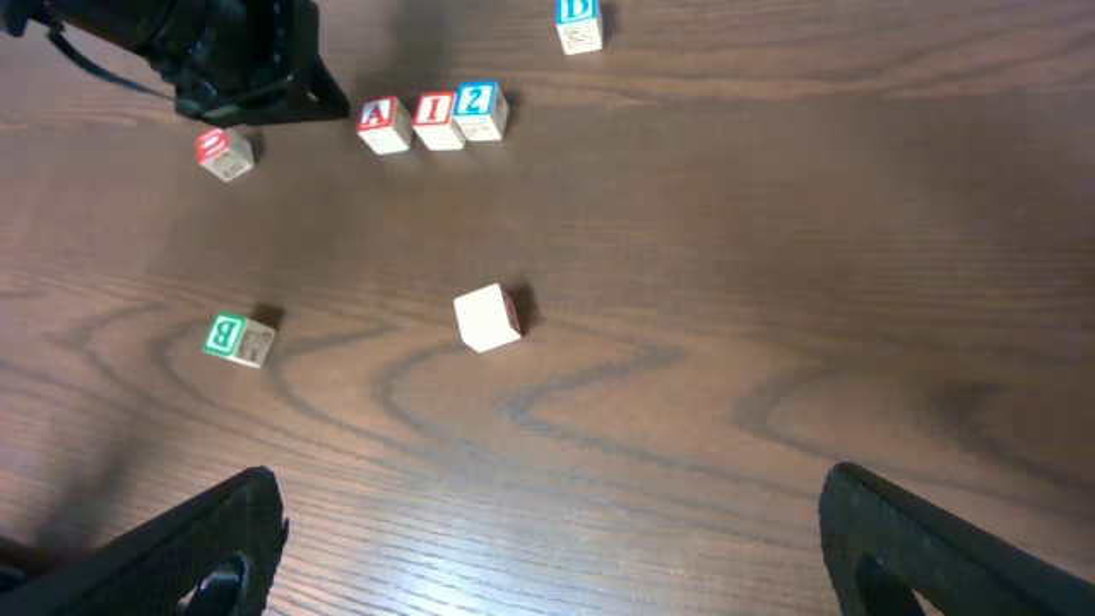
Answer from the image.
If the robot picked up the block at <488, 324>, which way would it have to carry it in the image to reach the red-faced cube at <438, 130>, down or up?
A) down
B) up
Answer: B) up
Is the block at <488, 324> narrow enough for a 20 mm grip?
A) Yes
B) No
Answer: B) No
